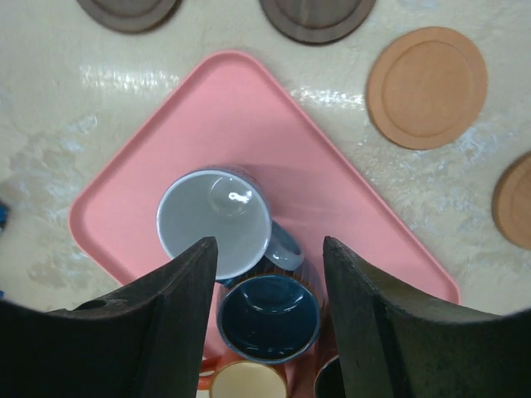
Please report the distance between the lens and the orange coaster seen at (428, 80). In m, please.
0.247
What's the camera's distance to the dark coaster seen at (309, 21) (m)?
0.240
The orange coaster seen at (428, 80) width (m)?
0.090
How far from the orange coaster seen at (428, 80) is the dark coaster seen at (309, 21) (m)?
0.101
